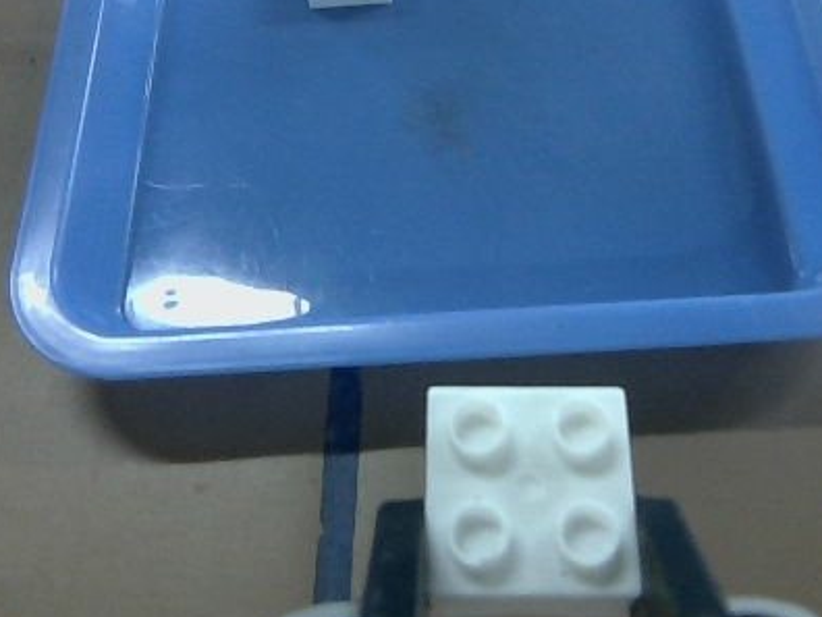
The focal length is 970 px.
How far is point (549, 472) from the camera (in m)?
0.15
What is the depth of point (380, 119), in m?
0.34
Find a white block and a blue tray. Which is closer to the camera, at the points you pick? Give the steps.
White block: pixel (528, 466), depth: about 14.7 cm
Blue tray: pixel (598, 138), depth: about 33.7 cm
Comparison: 14.7 < 33.7
Closer to the camera: white block
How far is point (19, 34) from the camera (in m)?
0.37
